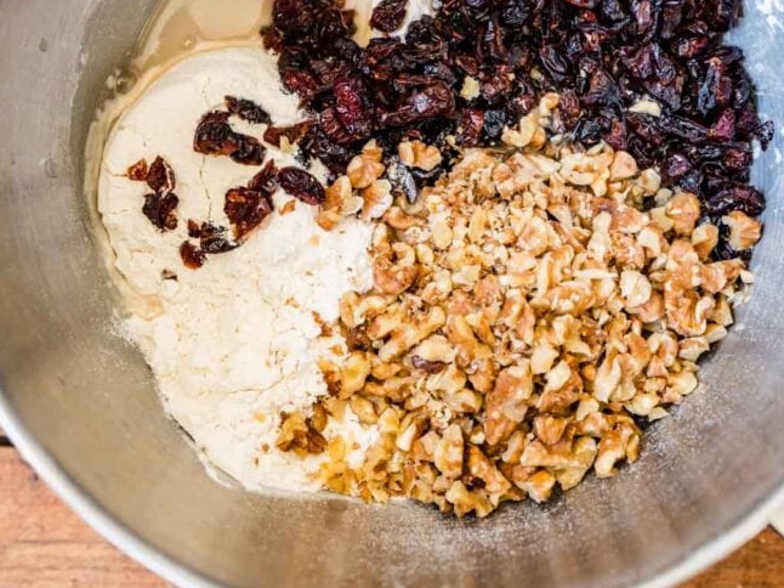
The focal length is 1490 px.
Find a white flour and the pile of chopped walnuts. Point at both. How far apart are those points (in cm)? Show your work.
White flour: pixel (242, 292), depth ≈ 39.3 cm
Pile of chopped walnuts: pixel (517, 323), depth ≈ 38.5 cm
Difference across the image ≈ 7.3 cm
Depth difference = 39.3 - 38.5 = 0.8 cm
Straight-line distance = sqrt(difference across the image^2 + depth difference^2) = sqrt(7.3^2 + 0.8^2) = 7.3 cm
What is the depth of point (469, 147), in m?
0.408
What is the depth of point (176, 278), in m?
0.395
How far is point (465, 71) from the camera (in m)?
0.406
